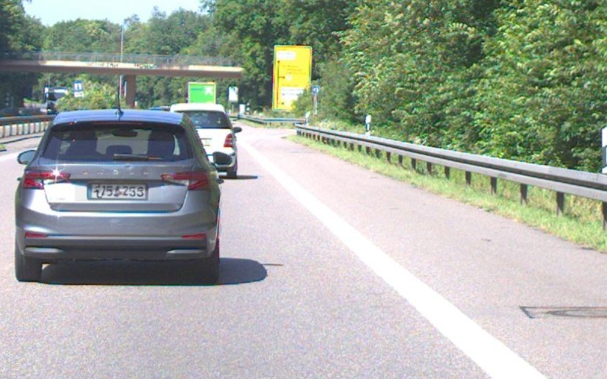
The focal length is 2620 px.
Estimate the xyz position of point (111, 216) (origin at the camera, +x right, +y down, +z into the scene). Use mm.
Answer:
(-1487, 209, 20238)

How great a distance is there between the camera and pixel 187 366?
597 inches

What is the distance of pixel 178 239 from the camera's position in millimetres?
20204

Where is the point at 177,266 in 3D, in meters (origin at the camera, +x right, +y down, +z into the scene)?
(-0.98, 0.59, 20.29)

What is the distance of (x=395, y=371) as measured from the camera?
14957 mm

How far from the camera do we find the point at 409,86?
72.0 metres

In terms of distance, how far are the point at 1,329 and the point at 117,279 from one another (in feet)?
17.6

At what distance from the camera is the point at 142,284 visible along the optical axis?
21.7 m

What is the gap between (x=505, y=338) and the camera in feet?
56.7

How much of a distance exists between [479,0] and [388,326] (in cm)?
3921

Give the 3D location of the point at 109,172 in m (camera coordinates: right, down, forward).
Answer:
(-1.50, -0.13, 20.22)

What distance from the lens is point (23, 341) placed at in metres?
16.6

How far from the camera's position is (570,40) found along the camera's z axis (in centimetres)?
4232

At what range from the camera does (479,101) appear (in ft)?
188
